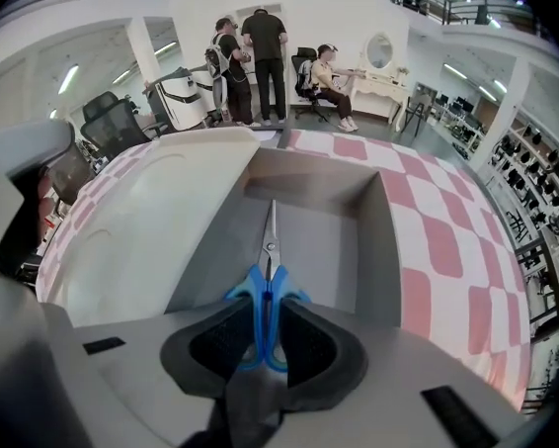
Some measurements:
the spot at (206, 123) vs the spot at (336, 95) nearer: The spot at (336, 95)
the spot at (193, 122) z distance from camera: 176 cm
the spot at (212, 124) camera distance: 215 cm
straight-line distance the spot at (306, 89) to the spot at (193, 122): 176 cm
